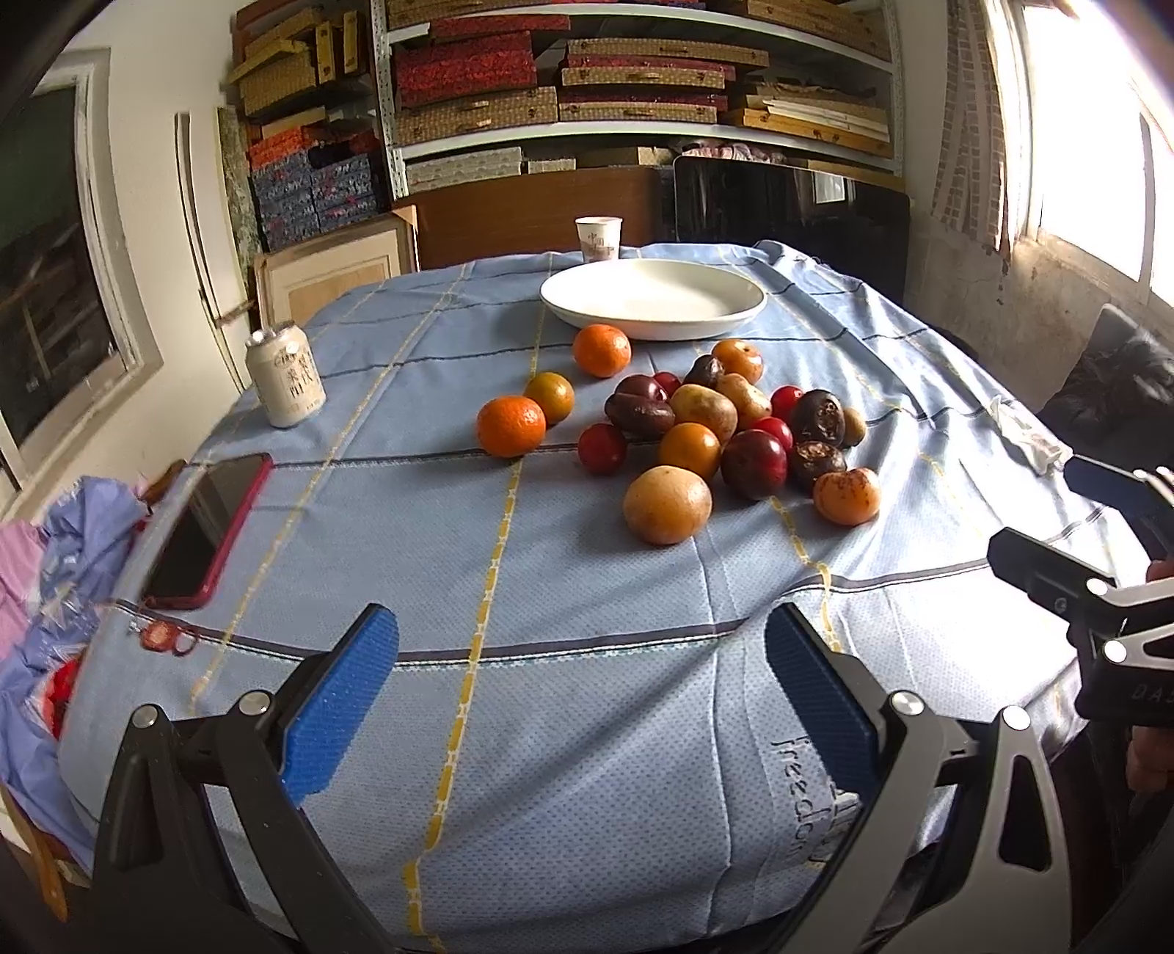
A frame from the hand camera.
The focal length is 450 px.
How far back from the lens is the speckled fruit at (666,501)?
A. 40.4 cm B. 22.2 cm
B
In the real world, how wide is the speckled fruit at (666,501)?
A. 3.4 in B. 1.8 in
B
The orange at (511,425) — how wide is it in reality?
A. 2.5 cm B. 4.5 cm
B
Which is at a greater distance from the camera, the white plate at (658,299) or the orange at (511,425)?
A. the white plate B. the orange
A
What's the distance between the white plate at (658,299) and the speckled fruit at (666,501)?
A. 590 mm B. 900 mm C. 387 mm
C
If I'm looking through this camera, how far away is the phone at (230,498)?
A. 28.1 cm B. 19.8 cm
A
